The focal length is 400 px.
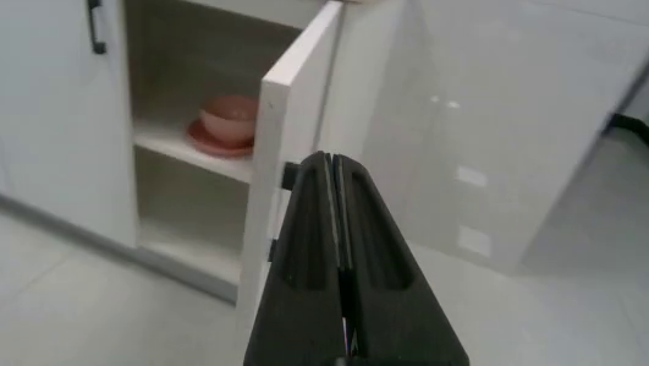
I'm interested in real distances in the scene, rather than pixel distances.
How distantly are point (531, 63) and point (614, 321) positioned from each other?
0.877m

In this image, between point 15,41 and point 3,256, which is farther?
point 3,256

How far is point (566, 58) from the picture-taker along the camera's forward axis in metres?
1.023

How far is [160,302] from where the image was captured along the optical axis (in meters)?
1.016

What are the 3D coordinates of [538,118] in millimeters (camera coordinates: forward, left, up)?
(1102, -574, 175)

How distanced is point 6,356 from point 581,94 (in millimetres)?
1489

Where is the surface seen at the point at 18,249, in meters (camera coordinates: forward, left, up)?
(1.072, 0.869, -0.188)

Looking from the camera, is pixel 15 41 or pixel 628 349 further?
pixel 628 349

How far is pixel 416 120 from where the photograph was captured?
1.194m

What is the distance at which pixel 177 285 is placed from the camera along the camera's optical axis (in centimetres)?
107.8

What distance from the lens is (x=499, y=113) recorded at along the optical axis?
112.3 centimetres

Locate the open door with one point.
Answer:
(297, 142)

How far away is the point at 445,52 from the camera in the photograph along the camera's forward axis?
1089 mm

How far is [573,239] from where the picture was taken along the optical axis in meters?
1.692

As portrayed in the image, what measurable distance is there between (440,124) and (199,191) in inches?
30.20

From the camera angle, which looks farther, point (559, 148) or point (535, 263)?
point (535, 263)

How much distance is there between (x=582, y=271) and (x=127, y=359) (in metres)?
1.525

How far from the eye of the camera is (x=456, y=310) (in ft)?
3.947
